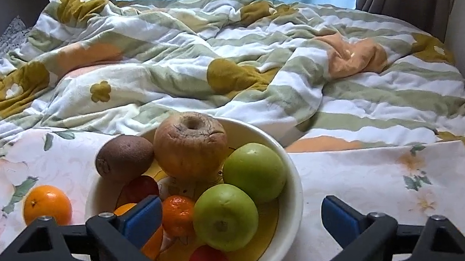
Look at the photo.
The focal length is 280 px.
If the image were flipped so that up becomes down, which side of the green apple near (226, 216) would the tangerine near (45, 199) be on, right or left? Left.
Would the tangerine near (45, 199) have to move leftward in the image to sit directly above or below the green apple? No.
